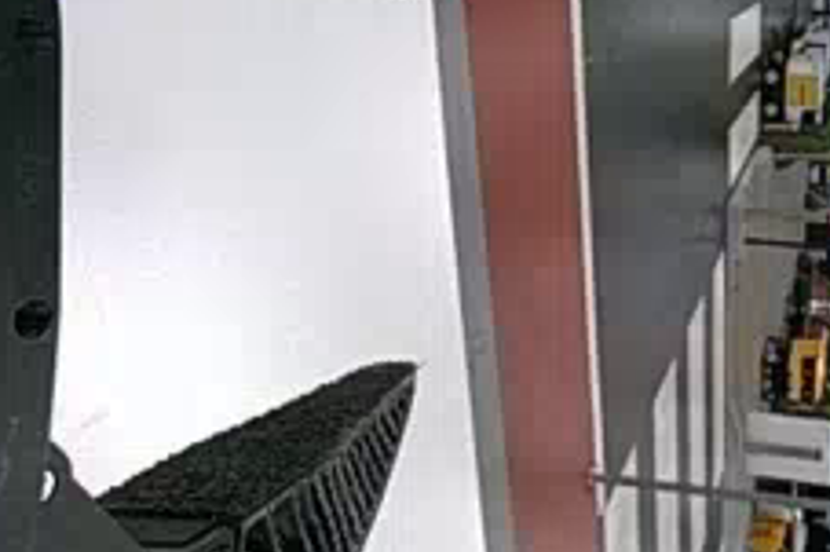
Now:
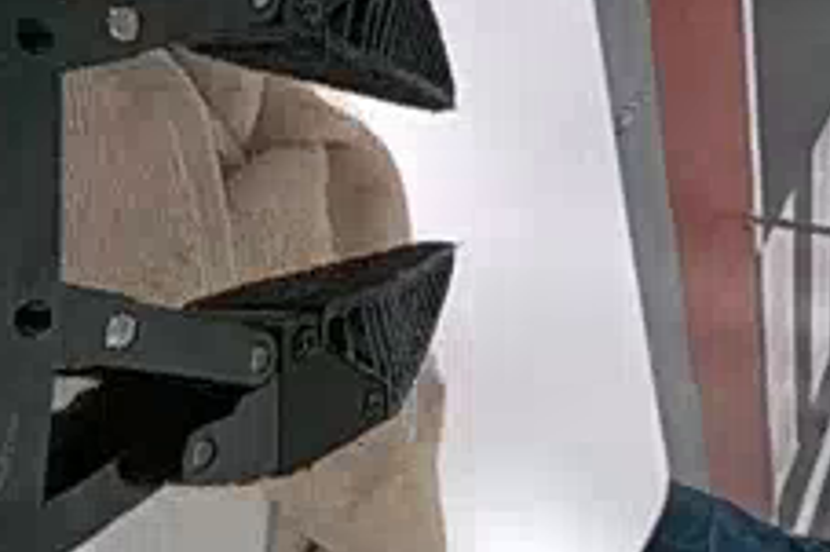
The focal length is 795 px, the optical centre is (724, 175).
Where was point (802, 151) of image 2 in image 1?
[643, 403]
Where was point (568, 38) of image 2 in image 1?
[433, 336]
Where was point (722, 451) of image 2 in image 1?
out of view
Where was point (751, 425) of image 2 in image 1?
out of view
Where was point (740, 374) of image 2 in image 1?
out of view
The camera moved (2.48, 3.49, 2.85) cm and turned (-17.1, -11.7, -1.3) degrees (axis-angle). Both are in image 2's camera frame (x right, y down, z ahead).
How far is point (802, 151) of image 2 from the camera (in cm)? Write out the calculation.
In image 1: (643, 403)
Lens distortion: small
Without the rotation = (643, 403) rotated by (17.1, 11.7, 1.3) degrees = (805, 159)
Shift in y = 159 - 151 = 8 px, too small to triangulate
Depth by eye ~ 458.6 cm
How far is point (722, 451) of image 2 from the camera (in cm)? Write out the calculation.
In image 1: out of view, so can't triangulate
Depth by eye ~ 397.3 cm
